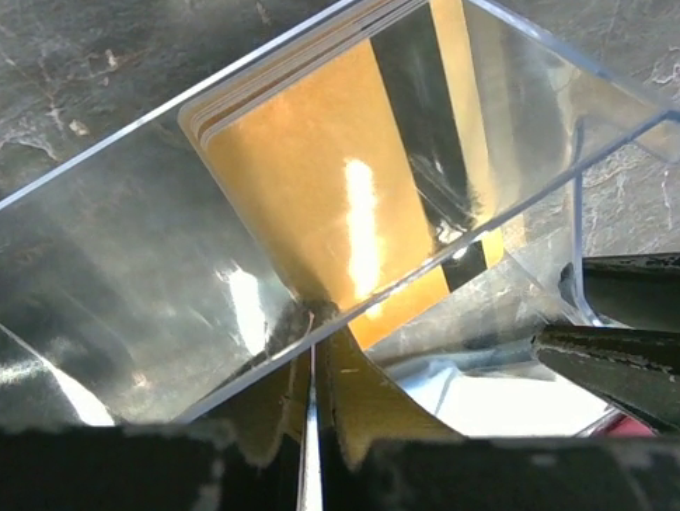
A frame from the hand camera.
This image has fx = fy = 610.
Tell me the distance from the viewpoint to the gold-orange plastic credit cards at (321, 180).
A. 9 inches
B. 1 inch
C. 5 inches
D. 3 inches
C
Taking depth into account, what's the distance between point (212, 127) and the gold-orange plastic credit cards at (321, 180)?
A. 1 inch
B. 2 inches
A
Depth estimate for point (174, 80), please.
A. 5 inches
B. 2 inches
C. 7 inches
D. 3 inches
A
